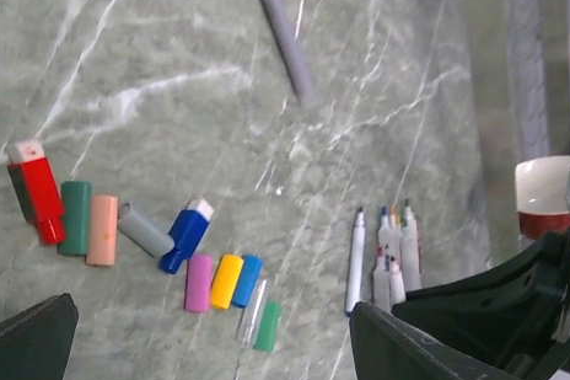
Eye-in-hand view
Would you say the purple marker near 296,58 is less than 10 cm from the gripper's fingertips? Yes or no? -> no
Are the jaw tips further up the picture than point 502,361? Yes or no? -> yes
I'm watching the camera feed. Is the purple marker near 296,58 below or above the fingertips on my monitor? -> above
